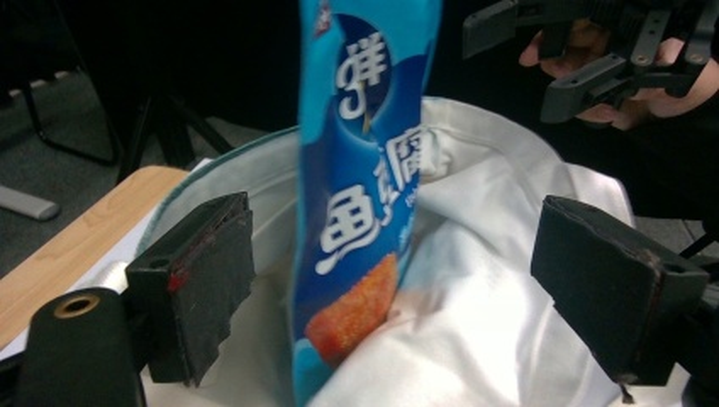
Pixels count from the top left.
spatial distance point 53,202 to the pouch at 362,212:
60.2 in
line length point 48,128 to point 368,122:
79.5 in
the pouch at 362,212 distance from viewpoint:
7.4 in
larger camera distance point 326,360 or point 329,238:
point 326,360
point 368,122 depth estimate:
6.9 in
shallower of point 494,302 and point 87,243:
point 494,302
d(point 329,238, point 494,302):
4.8 in
